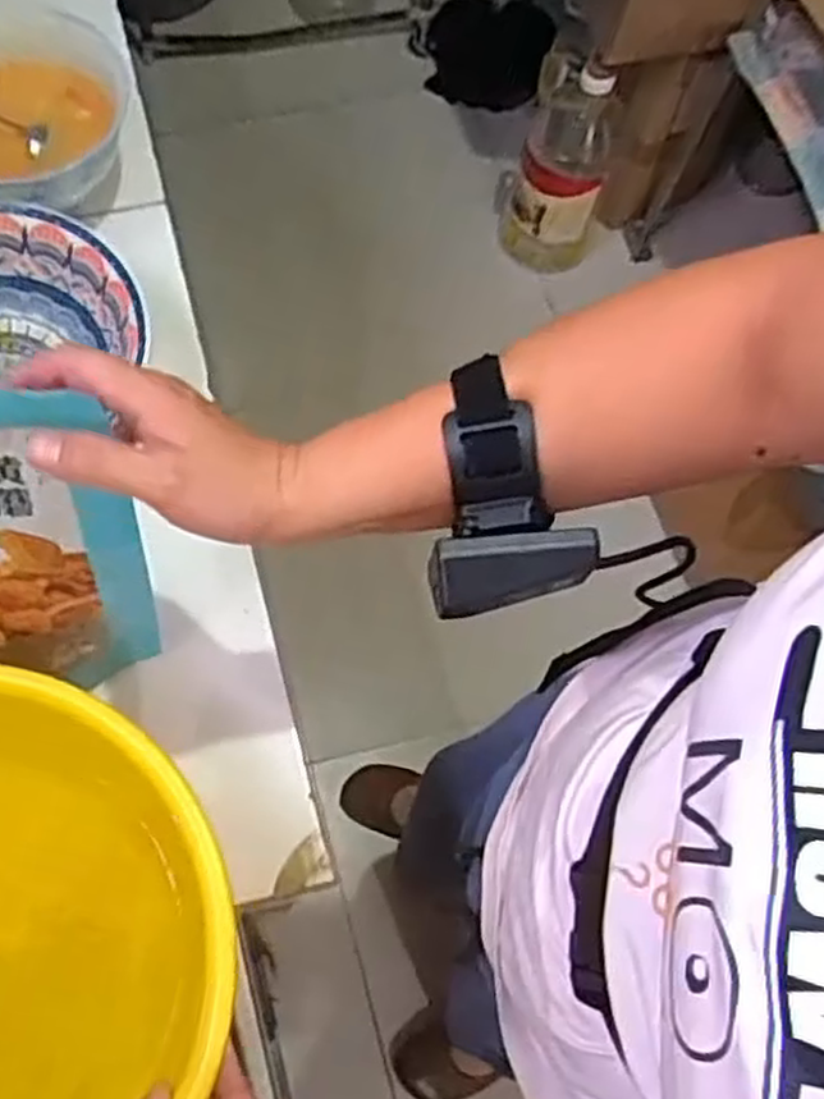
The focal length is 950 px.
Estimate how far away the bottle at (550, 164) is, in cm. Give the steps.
Edge pixels: (590, 58), (531, 269)
Physical span ≈ 35.5 cm
Span in pixels = √((590 - 531)² + (269 - 58)²) = 219 px
Distance from the camera = focal length × physical span / span in pixels = 950 × 35.5 / 219 = 154.0 cm
